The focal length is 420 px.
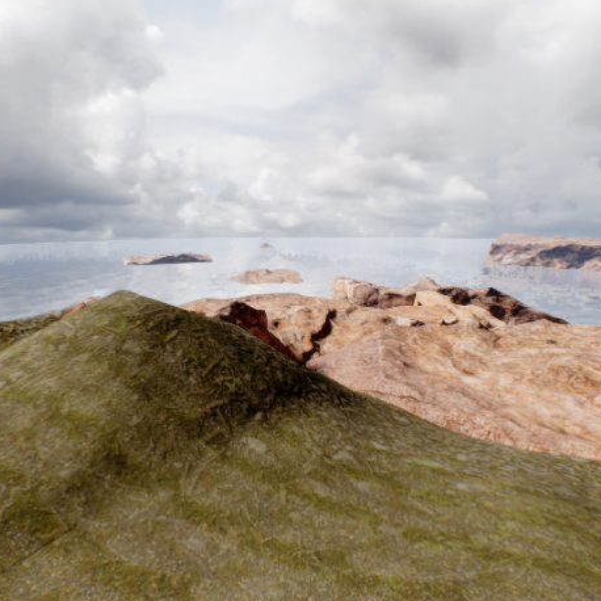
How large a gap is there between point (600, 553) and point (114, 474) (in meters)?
15.3

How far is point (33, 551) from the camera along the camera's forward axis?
1133cm

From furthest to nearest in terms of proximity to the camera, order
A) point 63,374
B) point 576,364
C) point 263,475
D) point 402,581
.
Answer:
point 576,364, point 63,374, point 263,475, point 402,581

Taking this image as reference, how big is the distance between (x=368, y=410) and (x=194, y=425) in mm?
13771

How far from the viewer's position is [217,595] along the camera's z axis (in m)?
10.5

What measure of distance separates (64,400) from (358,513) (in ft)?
39.2

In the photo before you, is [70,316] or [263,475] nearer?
[263,475]

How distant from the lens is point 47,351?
65.3 feet

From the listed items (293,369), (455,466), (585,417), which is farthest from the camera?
(585,417)

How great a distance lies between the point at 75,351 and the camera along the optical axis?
64.4 feet

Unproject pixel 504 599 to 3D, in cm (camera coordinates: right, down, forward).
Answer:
(485, 716, 1066)

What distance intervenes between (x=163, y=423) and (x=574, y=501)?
16478 millimetres

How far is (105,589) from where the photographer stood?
10.3m

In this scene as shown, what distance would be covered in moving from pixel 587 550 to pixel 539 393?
26933 mm

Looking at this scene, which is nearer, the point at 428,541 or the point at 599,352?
the point at 428,541

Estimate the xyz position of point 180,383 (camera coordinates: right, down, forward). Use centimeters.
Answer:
(-552, 382, 1905)

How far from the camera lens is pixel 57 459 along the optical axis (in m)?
14.2

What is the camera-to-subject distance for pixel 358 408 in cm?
2656

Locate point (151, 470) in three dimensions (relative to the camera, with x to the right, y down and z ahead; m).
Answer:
(-5.30, 6.01, 14.84)

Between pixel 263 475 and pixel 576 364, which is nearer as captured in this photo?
pixel 263 475

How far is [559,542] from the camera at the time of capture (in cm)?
1363

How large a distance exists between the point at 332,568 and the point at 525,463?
16419mm

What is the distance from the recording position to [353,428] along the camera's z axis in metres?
22.7
